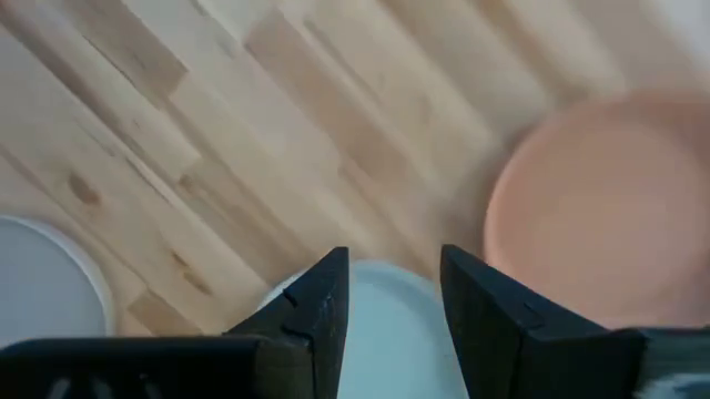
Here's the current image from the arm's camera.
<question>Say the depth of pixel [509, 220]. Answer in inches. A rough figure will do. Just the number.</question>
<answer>11</answer>
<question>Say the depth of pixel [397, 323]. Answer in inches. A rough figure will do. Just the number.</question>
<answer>12</answer>
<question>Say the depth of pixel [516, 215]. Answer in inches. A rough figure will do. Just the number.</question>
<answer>11</answer>
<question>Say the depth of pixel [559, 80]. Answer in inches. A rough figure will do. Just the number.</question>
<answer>10</answer>
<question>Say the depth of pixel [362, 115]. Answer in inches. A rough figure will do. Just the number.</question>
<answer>11</answer>
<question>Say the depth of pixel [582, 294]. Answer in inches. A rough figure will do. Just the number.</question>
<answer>11</answer>
